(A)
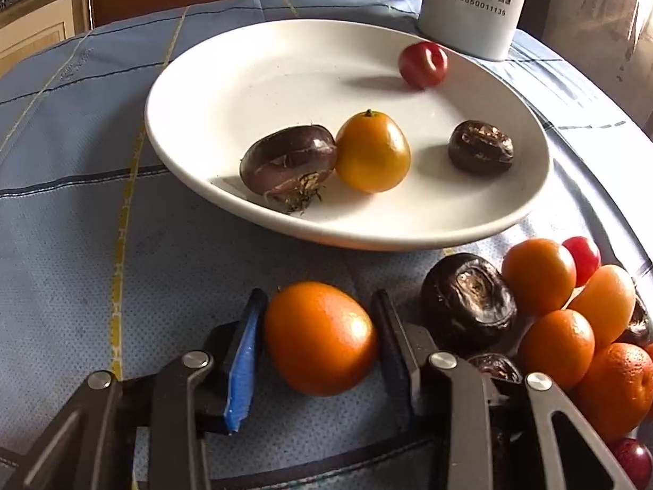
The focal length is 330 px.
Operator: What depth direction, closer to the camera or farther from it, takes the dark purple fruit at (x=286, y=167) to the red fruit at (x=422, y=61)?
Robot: farther
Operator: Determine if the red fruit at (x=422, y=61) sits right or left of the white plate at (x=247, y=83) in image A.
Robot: right
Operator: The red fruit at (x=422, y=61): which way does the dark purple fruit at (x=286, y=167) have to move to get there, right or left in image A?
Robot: right
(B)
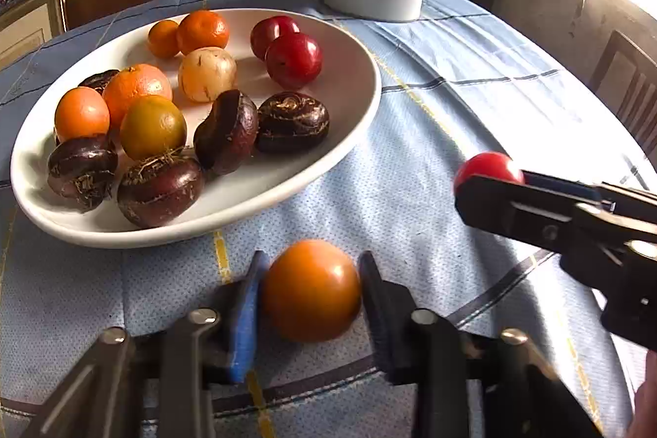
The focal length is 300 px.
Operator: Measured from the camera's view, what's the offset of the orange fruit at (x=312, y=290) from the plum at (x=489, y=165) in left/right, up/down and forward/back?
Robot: left by 6.8 cm, down by 4.1 cm, back by 0.8 cm
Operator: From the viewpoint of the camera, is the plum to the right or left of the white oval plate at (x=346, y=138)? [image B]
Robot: right
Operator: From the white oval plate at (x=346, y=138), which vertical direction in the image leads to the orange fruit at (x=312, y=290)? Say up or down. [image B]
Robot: down
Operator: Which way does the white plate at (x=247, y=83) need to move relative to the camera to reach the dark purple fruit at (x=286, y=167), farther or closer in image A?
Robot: closer
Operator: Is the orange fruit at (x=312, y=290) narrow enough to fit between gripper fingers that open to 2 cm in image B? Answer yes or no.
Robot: no
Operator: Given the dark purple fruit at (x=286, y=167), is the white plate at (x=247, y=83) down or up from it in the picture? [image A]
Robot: up
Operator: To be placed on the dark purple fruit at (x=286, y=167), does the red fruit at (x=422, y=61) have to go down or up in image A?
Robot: down
